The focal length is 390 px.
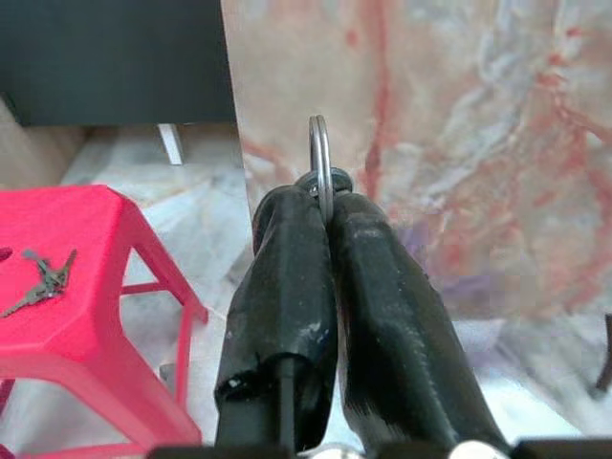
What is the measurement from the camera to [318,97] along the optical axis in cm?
36.3

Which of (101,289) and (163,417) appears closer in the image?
(101,289)

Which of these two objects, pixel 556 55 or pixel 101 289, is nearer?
pixel 556 55

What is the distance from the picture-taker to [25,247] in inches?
19.51

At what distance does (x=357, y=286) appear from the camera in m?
0.06

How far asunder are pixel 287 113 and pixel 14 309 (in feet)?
1.22

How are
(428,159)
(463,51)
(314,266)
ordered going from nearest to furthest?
1. (314,266)
2. (463,51)
3. (428,159)

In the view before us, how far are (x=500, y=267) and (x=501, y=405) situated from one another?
44.6 cm

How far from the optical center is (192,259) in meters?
1.07

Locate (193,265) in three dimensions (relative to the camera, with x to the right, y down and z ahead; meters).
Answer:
(-0.306, 0.117, 1.058)

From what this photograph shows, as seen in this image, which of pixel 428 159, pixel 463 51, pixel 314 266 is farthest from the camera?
pixel 428 159

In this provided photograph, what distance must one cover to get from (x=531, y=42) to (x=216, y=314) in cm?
83.8

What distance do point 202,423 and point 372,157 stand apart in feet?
2.16

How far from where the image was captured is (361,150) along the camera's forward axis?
403mm

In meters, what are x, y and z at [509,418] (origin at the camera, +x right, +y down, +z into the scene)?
(0.436, 0.413, 0.790)

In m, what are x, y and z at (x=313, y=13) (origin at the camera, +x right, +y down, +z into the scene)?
(0.008, -0.175, 0.315)

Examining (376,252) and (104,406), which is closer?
(376,252)

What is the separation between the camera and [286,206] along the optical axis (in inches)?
3.07

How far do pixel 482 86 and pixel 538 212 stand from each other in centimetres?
20.9

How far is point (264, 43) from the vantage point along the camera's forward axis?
0.33 meters

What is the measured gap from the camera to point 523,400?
0.82 m

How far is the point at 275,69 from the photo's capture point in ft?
1.13

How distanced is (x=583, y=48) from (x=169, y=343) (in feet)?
2.93
